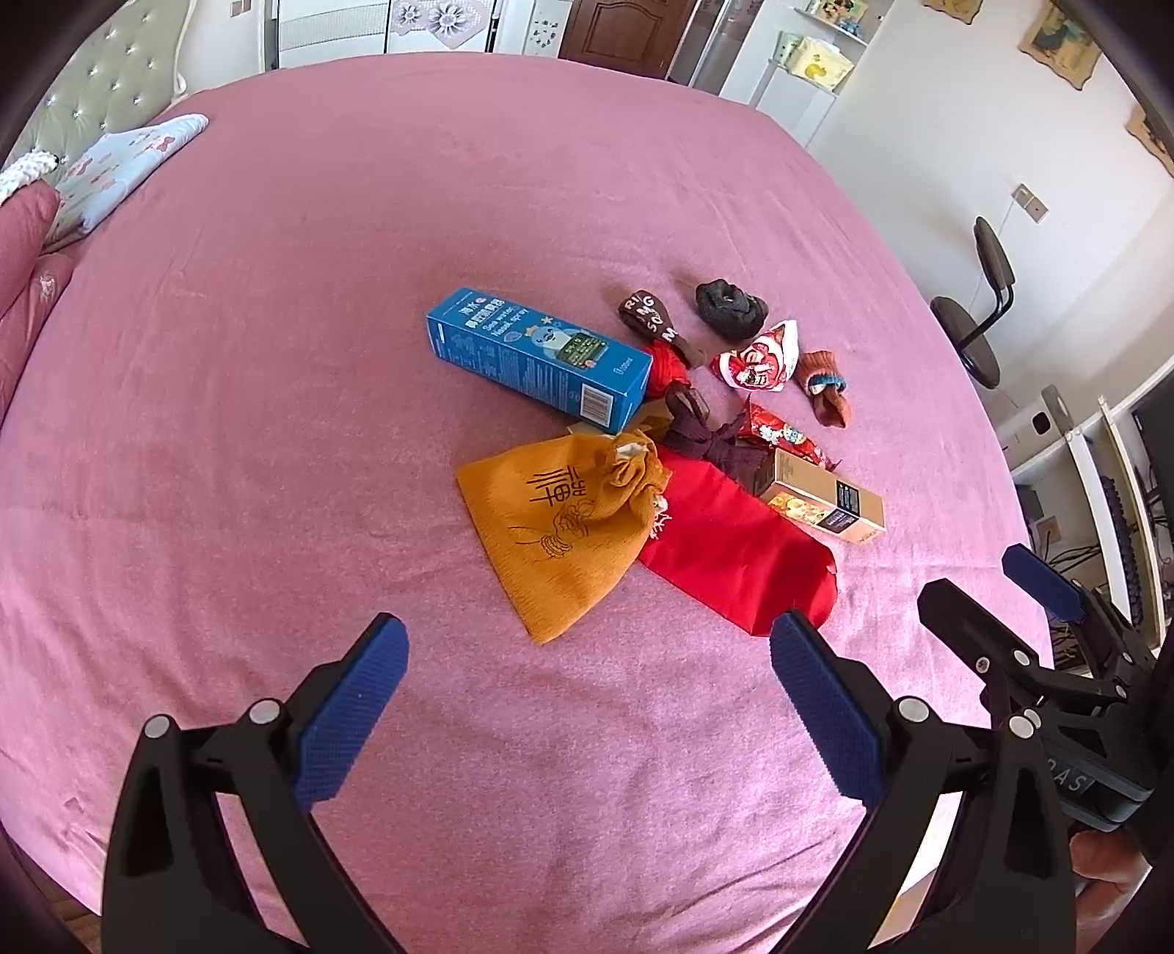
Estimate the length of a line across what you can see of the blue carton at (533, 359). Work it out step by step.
Physical size ≈ 6.3 cm
Edge pixels: (519, 393), (552, 316)
Apparent size = √((552 − 519)² + (393 − 316)²) = 84 px
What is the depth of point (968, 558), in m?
0.400
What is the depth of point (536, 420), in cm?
34.8
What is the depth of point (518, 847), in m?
0.215
